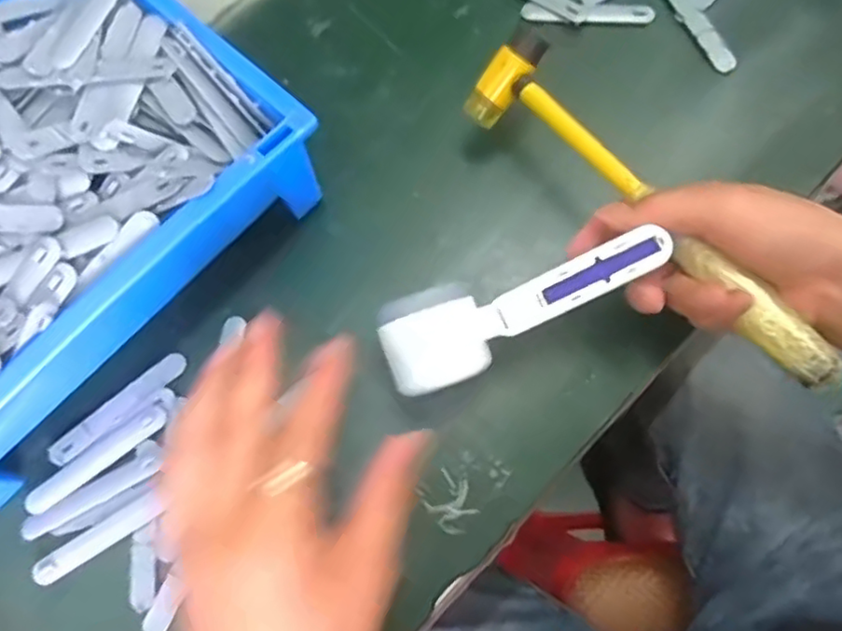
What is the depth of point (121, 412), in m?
0.40
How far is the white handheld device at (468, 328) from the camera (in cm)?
34.8
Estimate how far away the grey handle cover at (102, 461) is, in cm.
38.8
